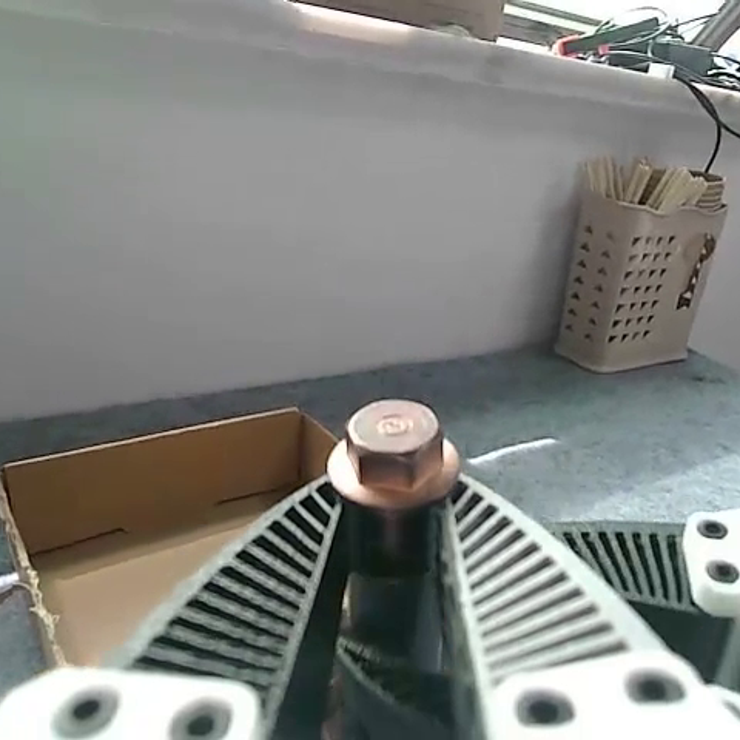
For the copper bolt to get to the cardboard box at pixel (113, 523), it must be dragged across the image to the left.
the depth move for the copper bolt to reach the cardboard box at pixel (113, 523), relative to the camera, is farther
